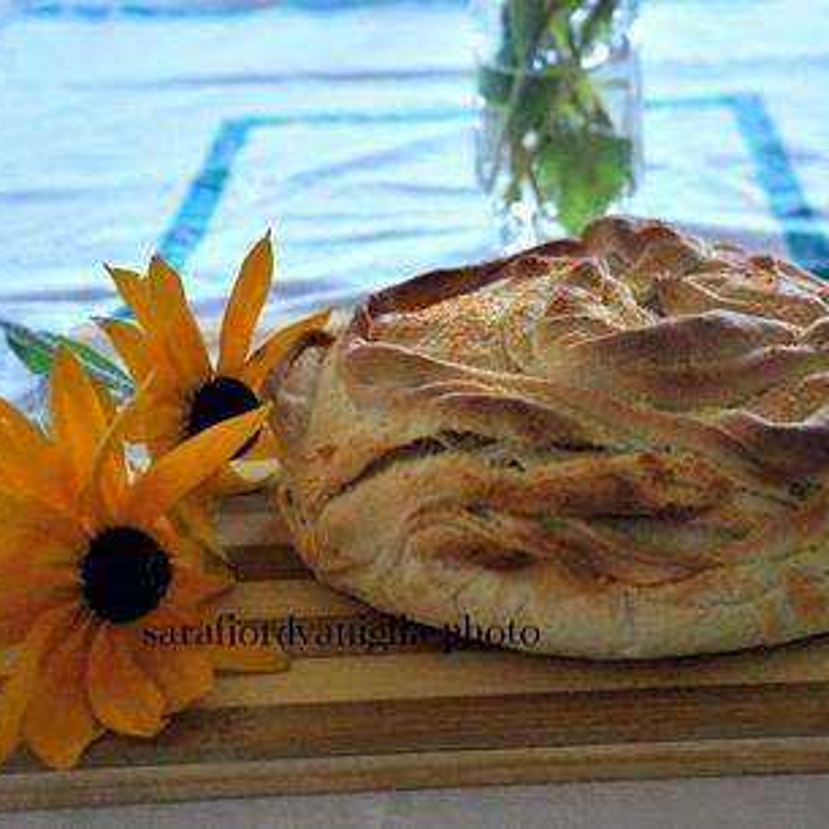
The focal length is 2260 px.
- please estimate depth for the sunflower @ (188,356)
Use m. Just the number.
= 0.703
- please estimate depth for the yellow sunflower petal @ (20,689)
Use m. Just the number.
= 0.616
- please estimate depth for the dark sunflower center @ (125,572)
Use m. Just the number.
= 0.630
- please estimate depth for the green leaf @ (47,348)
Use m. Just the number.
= 0.799
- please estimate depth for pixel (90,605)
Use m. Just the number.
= 0.630
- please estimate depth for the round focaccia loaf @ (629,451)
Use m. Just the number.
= 0.648
